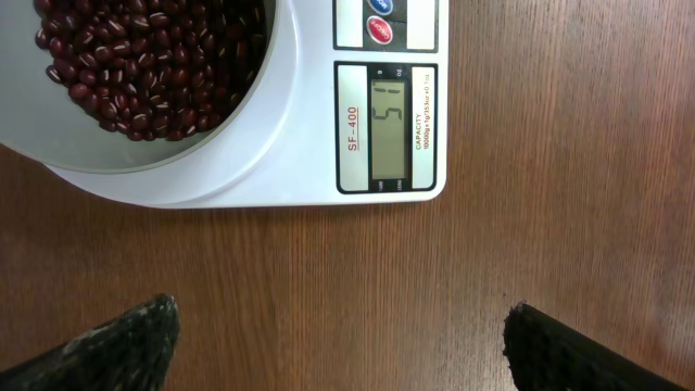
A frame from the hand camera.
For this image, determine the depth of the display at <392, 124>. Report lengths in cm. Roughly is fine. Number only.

19

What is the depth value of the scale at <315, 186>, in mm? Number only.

187

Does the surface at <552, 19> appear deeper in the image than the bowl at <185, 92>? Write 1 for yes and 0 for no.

1

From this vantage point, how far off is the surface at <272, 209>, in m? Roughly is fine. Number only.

0.21

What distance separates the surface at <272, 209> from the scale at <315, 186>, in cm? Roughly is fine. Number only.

4

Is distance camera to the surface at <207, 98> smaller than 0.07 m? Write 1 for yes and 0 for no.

0

